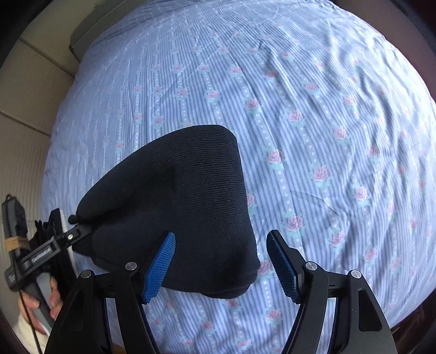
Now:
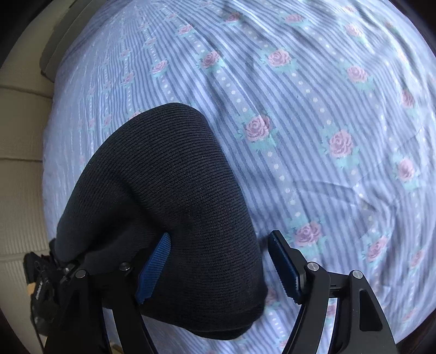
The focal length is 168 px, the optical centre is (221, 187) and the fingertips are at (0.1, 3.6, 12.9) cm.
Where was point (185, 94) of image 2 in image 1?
[231, 123]
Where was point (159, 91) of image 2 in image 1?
[212, 113]
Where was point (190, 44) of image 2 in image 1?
[239, 86]
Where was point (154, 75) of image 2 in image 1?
[208, 99]
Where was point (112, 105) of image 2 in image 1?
[164, 109]
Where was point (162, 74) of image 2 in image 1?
[215, 101]
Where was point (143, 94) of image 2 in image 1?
[197, 111]
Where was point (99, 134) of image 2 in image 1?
[148, 129]
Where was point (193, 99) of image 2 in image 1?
[237, 128]
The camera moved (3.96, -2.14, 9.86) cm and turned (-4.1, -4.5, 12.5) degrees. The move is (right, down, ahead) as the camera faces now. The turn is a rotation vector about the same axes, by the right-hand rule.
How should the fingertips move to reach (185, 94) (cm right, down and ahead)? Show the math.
Match in image 1: (231, 123)
Lens distortion: too large to triangulate
Depth by eye ≈ 13.9 cm
Right of the camera ≈ -3.4 cm
Down from the camera ≈ -8.8 cm
Offset = (right, down, depth) - fingertips = (-3.4, -8.8, 13.9) - (0.1, 3.6, 12.9) = (-3.5, -12.4, 1.0) cm
Is that point where the fingertips would close? no
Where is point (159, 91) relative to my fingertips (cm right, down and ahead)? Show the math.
Match in image 1: (212, 113)
Lens distortion: too large to triangulate
Depth by eye ≈ 15.2 cm
Right of the camera ≈ -6.7 cm
Down from the camera ≈ -10.4 cm
Offset = (right, down, depth) - fingertips = (-6.7, -10.4, 15.2) - (0.1, 3.6, 12.9) = (-6.8, -14.0, 2.3) cm
Is that point where the fingertips would close? no
